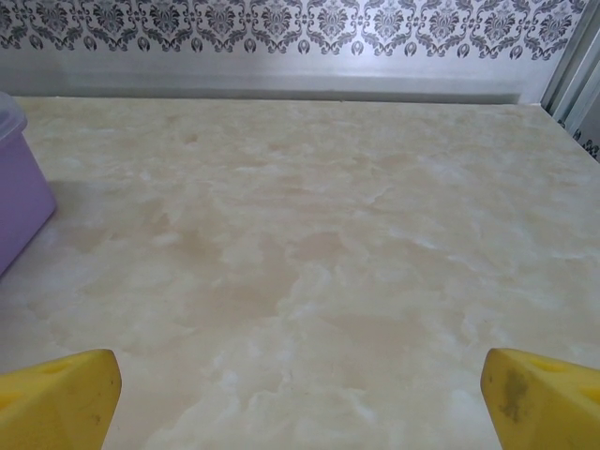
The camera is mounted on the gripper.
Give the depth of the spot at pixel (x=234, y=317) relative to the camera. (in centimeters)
20.7 cm

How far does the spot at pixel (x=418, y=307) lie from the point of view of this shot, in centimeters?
21.3 cm

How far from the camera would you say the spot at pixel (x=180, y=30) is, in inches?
15.6 in

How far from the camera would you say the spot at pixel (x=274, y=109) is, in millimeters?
387 mm

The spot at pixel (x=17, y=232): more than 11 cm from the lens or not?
yes

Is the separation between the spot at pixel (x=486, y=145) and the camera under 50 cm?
yes

